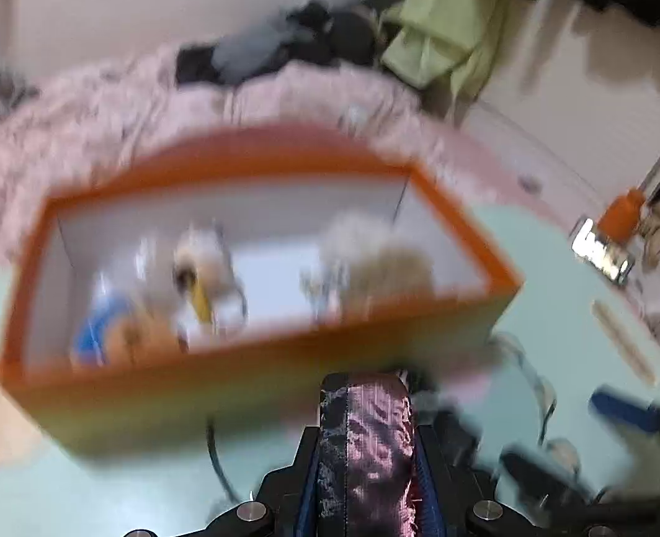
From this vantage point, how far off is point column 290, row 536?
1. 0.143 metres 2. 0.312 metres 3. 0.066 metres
3
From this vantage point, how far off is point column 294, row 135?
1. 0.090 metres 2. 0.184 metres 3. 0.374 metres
3
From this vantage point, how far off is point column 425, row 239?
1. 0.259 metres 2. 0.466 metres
1
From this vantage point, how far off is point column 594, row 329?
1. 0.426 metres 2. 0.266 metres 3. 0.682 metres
2
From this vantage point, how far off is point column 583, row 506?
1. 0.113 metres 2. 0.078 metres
1
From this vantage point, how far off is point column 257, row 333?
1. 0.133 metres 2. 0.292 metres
1
